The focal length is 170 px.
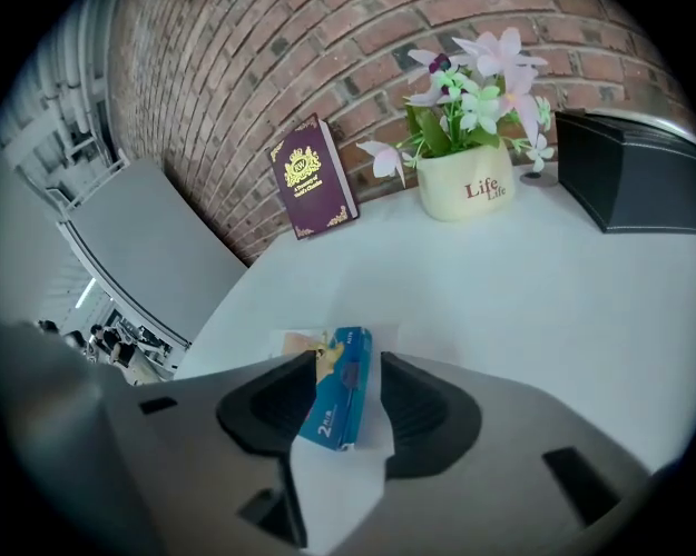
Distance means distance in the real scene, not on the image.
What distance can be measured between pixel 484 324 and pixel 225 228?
1.054 metres

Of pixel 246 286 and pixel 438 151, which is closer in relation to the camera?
pixel 438 151

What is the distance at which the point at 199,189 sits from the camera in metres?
0.572

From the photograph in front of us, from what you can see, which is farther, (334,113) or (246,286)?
(246,286)

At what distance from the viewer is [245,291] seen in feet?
1.339

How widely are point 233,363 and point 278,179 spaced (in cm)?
38.1

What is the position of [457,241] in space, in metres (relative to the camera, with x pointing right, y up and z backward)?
(0.124, 0.040, -0.168)

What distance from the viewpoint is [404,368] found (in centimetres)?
8.2

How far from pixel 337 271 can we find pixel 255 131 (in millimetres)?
436

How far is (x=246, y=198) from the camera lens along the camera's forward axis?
52.4 cm

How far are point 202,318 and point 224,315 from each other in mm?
458

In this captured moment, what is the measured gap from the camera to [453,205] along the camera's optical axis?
0.164 meters

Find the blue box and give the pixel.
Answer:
[335, 396]

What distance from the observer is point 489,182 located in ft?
0.425

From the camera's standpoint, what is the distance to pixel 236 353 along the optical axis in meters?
0.250

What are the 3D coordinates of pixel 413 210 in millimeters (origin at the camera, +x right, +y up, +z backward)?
(108, 109, -250)

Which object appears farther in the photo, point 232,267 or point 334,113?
point 232,267

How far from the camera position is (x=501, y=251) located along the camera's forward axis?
0.130m
